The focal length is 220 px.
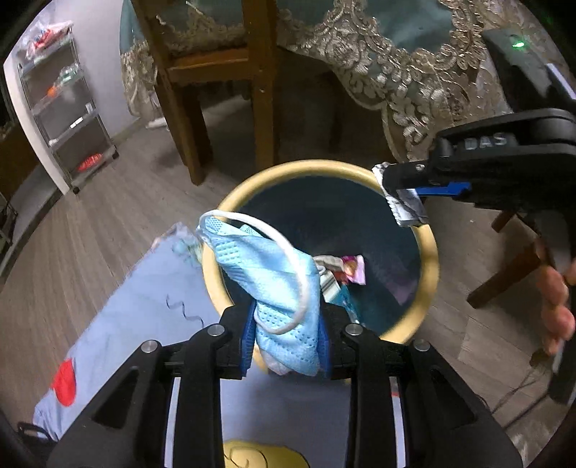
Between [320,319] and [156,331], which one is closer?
[320,319]

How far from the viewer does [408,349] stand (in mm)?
62

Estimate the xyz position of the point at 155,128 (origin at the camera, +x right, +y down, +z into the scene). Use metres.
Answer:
(-0.775, -0.641, 1.045)

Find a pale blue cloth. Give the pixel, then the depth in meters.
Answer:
(144, 310), 0.209 meters

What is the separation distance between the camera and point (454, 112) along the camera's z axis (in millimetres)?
174

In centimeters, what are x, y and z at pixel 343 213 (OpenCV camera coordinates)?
(9.2, -3.6, 34.3)

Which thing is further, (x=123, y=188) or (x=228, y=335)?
(x=123, y=188)

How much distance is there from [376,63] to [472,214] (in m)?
0.673

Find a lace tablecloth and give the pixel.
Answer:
[414,72]

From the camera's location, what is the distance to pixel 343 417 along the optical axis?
0.145m

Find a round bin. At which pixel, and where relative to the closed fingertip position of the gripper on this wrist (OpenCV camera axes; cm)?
(430, 252), offset (16.2, -1.6, 7.9)

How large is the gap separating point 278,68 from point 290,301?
367 millimetres

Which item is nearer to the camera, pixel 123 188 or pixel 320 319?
pixel 320 319

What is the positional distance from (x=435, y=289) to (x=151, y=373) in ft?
0.779

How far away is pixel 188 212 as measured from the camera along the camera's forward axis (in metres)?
0.625

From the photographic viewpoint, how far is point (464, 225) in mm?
545

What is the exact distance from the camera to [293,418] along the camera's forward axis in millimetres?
147

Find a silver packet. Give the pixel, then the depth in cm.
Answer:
(405, 205), 14.5 cm

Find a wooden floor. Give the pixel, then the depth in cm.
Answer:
[119, 223], 62.3 cm

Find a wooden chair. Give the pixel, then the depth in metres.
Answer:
(216, 72), 0.324 metres

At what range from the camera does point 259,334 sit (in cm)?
9.4

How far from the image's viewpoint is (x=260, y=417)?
14.9cm

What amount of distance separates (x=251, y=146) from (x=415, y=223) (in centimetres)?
77.6
